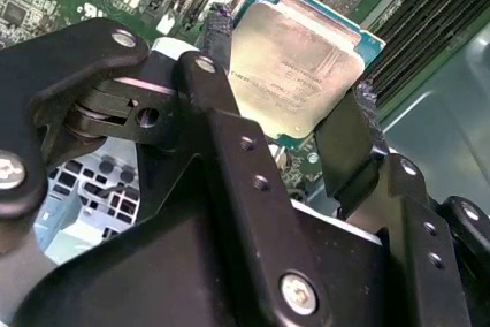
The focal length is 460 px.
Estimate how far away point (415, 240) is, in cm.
8.7
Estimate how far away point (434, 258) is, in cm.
8.6
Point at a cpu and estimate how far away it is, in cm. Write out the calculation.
Position in the image: (301, 50)
Opposite edges: (233, 26), (341, 98)
Apparent span = sqrt((341 - 233)^2 + (98 - 26)^2) = 130 px
Real span ≈ 4.3 cm
Depth = focal length * real span / apparent span = 460 * 4.3 / 130 = 15.2 cm
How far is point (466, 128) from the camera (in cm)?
23.2
